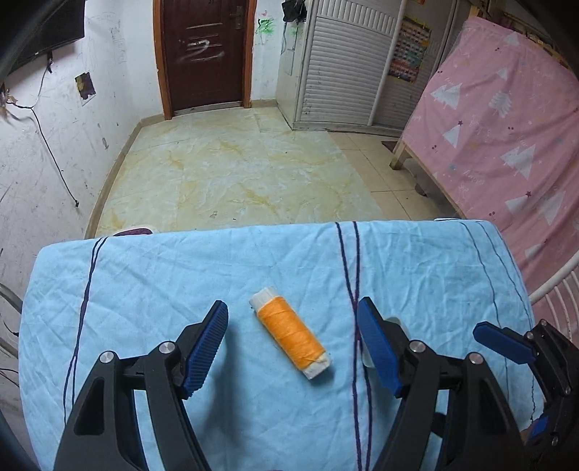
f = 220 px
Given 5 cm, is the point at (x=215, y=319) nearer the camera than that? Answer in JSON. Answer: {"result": false}
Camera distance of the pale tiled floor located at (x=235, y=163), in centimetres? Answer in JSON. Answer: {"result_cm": 137.8}
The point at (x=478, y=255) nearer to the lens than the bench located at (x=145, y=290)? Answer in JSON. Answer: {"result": false}
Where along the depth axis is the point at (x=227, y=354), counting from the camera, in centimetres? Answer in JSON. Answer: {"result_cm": 11.4}
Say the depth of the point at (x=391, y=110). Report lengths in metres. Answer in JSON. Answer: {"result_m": 1.708}
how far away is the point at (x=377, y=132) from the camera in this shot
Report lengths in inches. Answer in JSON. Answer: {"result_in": 73.7}
